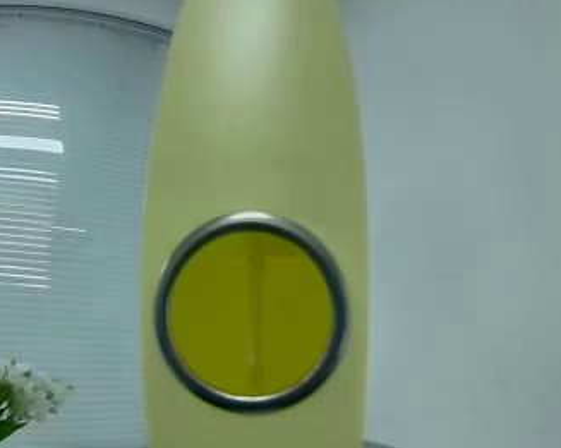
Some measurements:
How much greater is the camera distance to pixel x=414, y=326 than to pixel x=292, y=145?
0.404 metres
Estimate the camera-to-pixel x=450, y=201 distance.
0.489 metres
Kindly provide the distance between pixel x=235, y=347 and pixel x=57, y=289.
0.795 metres
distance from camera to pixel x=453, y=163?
0.500 metres
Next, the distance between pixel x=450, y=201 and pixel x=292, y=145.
0.543 metres
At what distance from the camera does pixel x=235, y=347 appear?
0.053 metres
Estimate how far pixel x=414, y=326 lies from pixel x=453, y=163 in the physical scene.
0.349 metres
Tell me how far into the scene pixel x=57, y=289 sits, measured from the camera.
0.560 metres
